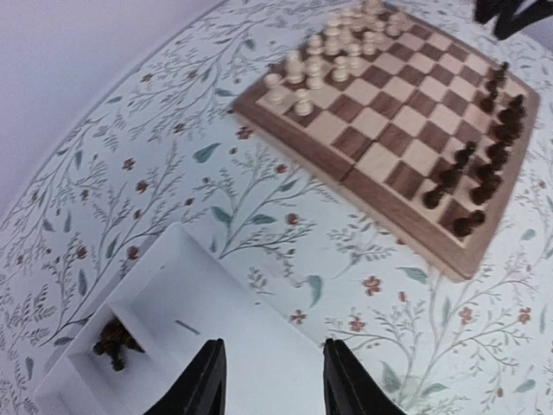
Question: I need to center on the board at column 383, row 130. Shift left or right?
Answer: Right.

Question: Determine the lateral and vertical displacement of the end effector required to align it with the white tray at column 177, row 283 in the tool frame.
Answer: 90 millimetres left, 89 millimetres down.

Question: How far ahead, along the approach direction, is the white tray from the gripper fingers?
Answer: 137 millimetres.

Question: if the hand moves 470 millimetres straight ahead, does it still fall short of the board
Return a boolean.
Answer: False

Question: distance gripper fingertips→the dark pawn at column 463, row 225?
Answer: 198 millimetres.

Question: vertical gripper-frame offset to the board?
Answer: 37 millimetres up.

